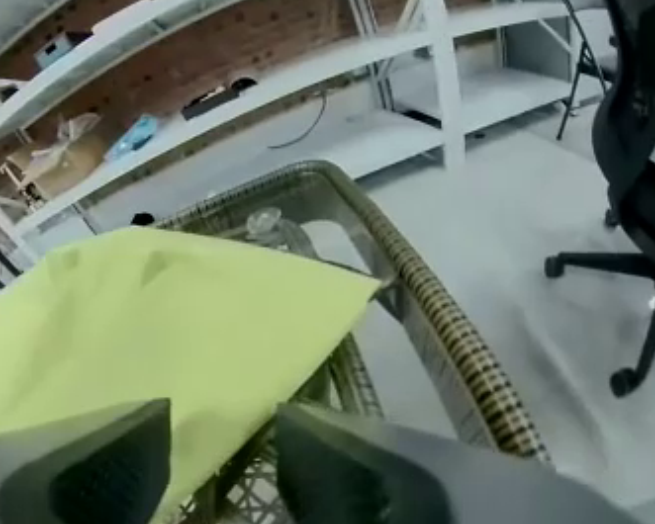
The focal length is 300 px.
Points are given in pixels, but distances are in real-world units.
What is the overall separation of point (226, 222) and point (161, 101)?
1.522 meters

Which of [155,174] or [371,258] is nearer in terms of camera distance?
[371,258]

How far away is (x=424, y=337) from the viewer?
140 millimetres

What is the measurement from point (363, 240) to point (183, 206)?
1.406 metres

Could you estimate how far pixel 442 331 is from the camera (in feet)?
0.449

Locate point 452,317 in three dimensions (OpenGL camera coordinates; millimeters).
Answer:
(57, -24, -139)

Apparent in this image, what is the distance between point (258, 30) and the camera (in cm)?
129.0

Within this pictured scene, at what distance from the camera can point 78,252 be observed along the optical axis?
0.618ft

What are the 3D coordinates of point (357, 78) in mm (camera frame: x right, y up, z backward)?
(224, 1043, -1621)

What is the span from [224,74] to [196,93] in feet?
0.599

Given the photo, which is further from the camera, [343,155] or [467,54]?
[467,54]

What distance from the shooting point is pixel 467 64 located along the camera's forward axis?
176.5 cm

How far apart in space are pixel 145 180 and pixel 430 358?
1.786m

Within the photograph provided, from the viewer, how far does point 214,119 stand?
3.045ft

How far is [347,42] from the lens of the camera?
1.319 metres

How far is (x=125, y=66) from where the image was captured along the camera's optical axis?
1.112m

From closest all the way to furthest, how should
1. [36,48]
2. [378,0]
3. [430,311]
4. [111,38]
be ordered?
[430,311], [111,38], [36,48], [378,0]
